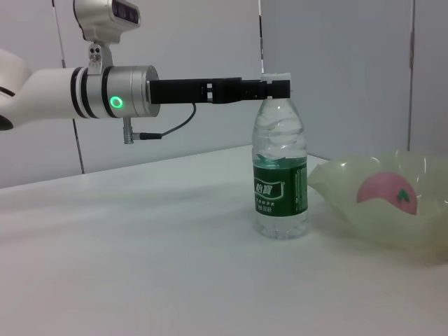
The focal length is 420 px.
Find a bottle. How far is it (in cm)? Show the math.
Pixel: (278, 143)
Opposite edges: (278, 98), (281, 238)
Size in the image = sqrt((281 - 278)^2 + (238 - 98)^2) = 140 px
Actual size ≈ 15.2 cm
Depth = focal length * actual size / size in the image = 420 * 15.2 / 140 = 45.6 cm
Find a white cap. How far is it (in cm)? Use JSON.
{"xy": [267, 77], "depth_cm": 43.7}
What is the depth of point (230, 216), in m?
0.545
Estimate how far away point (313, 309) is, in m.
0.341
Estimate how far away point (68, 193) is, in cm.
69.1
